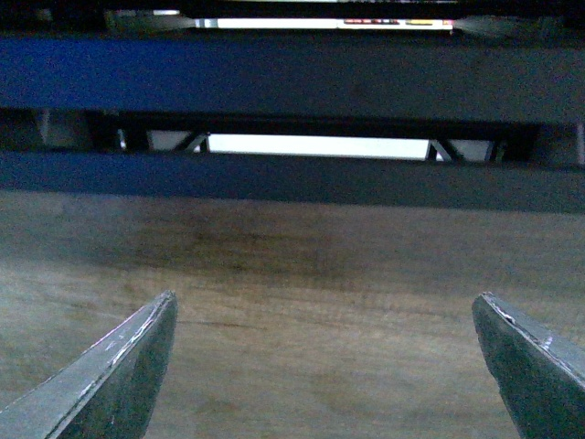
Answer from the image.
Estimate the distance between the camera and the surface at (x=261, y=260). Answer: about 25.7 cm
The surface at (x=86, y=410) vs the surface at (x=288, y=299): is the first one nearer the camera? Answer: yep
How far into the scene is the surface at (x=273, y=252), counting from the camera? Answer: about 25.3 cm
If I'm looking through this camera, how far away is the surface at (x=196, y=255)? Answer: about 26.0 cm
Distance from the surface at (x=311, y=264) to the surface at (x=261, y=260)? Answer: about 3.5 cm
From this vantage point, how far off is the surface at (x=324, y=299)? Answer: about 26.7 cm
what depth is the surface at (x=311, y=264) at Answer: about 25.5 cm
